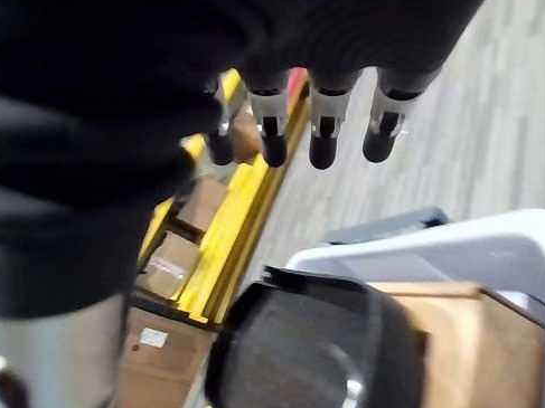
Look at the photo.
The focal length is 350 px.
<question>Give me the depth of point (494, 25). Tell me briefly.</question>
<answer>Roughly 0.991 metres.</answer>
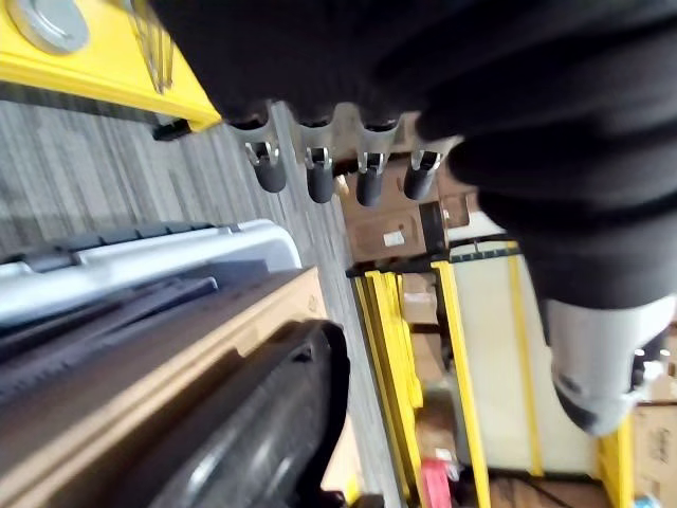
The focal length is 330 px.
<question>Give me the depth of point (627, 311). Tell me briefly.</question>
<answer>Roughly 0.078 metres.</answer>
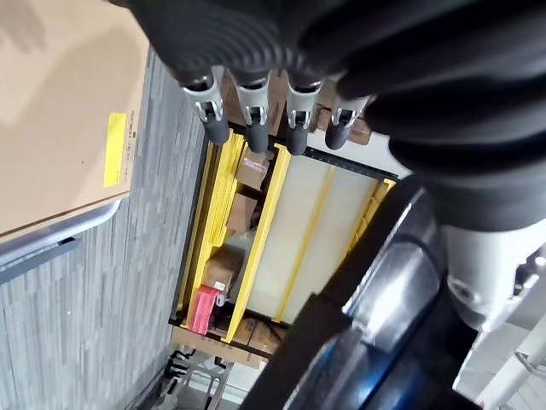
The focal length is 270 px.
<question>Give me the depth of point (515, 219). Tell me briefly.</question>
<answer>Roughly 0.108 metres.</answer>
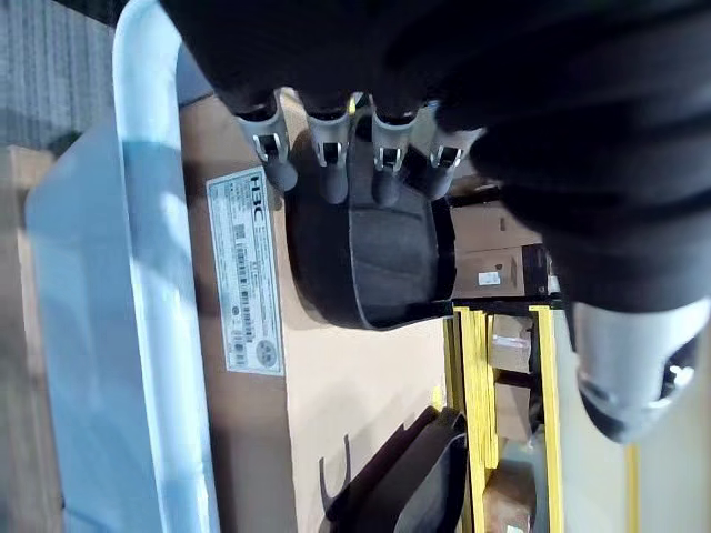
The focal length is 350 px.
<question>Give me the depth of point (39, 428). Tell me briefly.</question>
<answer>Roughly 0.361 metres.</answer>
